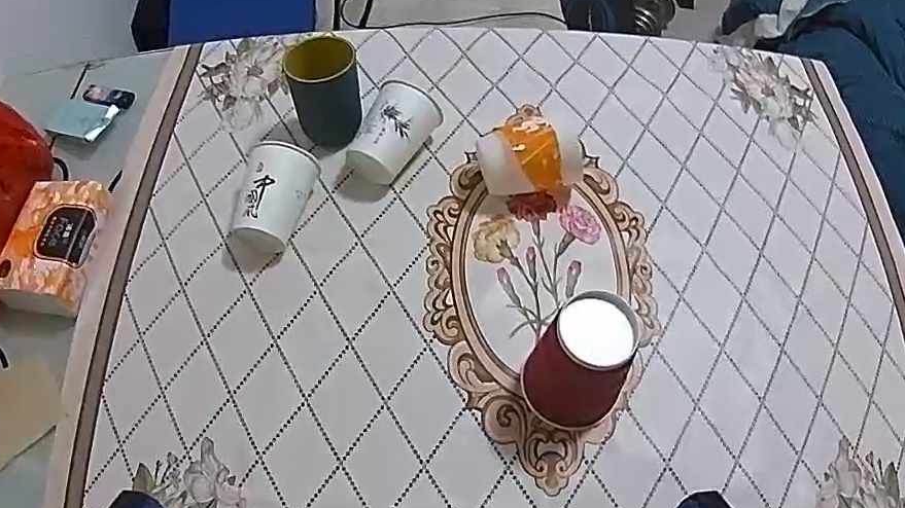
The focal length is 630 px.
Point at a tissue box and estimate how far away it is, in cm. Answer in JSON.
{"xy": [50, 246], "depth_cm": 54.5}
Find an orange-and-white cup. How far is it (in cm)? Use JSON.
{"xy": [526, 158], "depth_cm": 55.9}
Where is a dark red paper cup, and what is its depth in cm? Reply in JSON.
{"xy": [579, 369], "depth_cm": 42.7}
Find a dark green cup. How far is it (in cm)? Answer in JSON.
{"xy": [321, 92], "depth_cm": 57.3}
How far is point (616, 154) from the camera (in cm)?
63.8
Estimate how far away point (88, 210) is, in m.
0.566
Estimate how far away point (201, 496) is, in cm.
48.7
